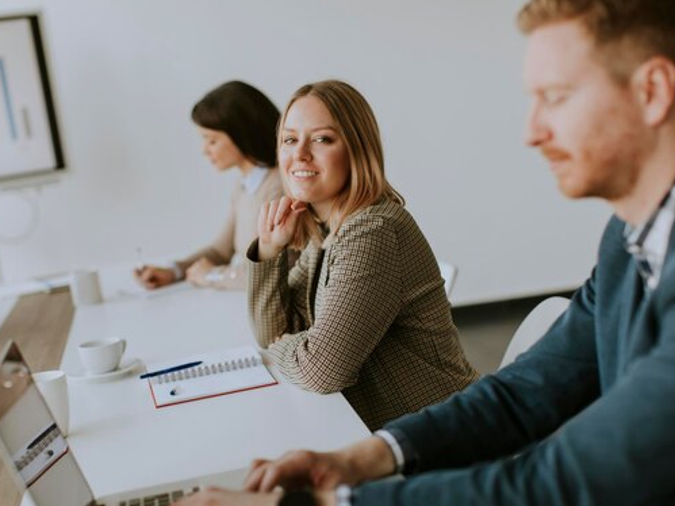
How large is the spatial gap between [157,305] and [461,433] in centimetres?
150

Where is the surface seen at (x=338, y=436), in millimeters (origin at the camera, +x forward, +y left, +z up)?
(1336, -2, -289)

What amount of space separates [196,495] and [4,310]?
6.03 feet

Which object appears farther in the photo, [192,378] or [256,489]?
[192,378]

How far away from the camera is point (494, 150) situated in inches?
168

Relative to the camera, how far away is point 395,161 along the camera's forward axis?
4.17m

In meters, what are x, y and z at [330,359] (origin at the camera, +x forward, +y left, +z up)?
(1.56, 0.01, -0.20)

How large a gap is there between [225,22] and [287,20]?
0.96 ft

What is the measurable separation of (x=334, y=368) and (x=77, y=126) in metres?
2.71

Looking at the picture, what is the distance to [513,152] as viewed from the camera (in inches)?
168

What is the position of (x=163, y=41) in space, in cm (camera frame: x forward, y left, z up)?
(388, 80, 98)

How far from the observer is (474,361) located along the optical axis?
12.3ft

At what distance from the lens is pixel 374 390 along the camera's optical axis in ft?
5.69

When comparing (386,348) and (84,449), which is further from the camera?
(386,348)

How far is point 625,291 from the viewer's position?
3.34ft

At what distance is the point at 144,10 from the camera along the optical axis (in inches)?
151

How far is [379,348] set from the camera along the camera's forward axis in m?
1.75

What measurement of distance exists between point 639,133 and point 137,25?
3.30 m

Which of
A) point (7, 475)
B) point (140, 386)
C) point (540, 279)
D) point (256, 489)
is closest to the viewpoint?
point (256, 489)

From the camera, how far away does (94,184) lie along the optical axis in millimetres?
3923

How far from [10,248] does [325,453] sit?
3199 millimetres

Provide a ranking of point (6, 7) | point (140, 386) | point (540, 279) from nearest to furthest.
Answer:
point (140, 386) → point (6, 7) → point (540, 279)

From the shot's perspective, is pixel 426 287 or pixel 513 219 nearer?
pixel 426 287
